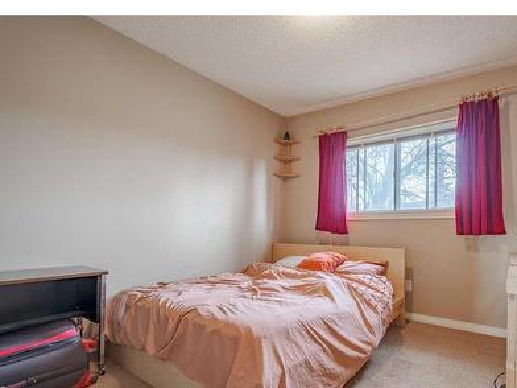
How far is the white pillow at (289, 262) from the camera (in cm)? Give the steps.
Edges: (274, 264), (305, 256)
Actual span ~ 34.5 cm
Apparent span = sqrt((305 - 274)**2 + (264 - 256)**2) = 32 px
Focal length ~ 290 px
Distance from the camera = focal length * actual span / apparent span = 290 * 34.5 / 32 = 312.7 cm
